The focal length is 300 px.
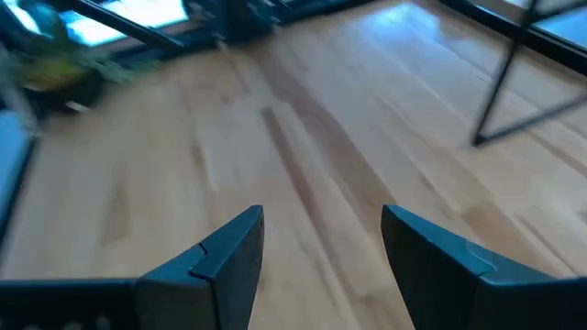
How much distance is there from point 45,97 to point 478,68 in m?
0.629

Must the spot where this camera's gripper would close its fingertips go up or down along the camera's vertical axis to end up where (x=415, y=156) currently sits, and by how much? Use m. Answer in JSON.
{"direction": "up", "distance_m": 0.028}

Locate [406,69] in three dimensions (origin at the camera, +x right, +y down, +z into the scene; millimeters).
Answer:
(160, -142, 440)

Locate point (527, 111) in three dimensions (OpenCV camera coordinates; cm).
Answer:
(27.6, -6.4, 35.5)

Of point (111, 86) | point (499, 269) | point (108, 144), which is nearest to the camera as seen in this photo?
point (499, 269)

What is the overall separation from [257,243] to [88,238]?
0.313 meters

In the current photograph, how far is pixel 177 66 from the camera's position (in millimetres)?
528

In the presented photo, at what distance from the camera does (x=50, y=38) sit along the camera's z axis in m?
0.434

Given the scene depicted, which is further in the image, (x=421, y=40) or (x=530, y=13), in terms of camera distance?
(x=421, y=40)

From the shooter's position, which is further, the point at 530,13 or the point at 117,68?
the point at 117,68

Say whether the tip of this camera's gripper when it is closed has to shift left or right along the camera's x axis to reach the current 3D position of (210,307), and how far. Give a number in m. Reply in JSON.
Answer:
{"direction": "left", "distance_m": 0.027}

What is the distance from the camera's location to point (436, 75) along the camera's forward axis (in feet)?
1.384

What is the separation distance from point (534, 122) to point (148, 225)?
45.2cm

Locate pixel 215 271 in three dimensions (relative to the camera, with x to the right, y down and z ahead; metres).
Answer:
(-0.017, 0.022, 0.060)

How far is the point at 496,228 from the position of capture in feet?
0.880

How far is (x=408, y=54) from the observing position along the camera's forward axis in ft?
1.524

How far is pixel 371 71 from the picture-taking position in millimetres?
448

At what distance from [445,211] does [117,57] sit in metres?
0.578

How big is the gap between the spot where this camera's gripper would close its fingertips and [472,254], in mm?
51

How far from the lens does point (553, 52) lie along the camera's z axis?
41.0 centimetres

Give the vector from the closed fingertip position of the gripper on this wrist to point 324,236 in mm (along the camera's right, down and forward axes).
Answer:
(13, 50, 175)

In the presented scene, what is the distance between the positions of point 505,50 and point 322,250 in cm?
41.4

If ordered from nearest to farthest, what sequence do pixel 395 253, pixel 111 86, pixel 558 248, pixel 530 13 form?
pixel 395 253
pixel 530 13
pixel 558 248
pixel 111 86

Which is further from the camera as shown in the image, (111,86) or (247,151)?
(111,86)

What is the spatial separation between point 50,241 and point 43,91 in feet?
0.773

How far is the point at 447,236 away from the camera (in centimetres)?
7.8

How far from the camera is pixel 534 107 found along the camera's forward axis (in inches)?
14.12
